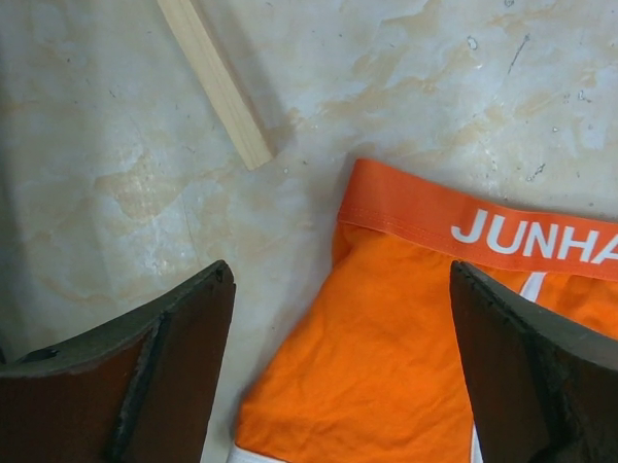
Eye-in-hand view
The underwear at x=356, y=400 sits 106 millimetres from the gripper's fingertips.
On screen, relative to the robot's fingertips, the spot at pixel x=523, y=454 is lower.
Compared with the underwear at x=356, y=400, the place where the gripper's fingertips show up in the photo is higher.
